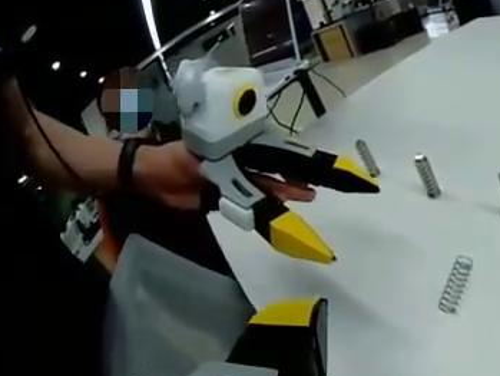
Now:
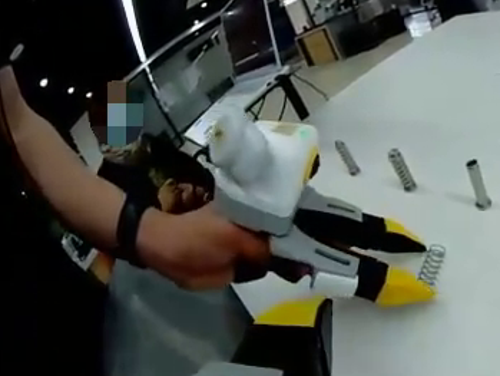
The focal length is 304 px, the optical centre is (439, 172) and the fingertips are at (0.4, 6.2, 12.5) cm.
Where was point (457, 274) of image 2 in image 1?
[483, 287]
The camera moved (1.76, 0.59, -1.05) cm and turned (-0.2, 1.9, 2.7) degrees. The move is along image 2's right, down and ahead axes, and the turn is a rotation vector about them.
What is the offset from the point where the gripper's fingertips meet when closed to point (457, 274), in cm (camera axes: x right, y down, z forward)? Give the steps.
Match in image 1: (483, 287)
Lens distortion: too large to triangulate
Estimated depth ≈ 26.5 cm
Right of the camera ≈ 1.7 cm
Down from the camera ≈ 9.3 cm
Offset = (right, down, depth) - fingertips = (1.7, 9.3, 26.5) - (0.4, 6.2, 12.5) = (1.3, 3.1, 14.0) cm
Between the fingers? no
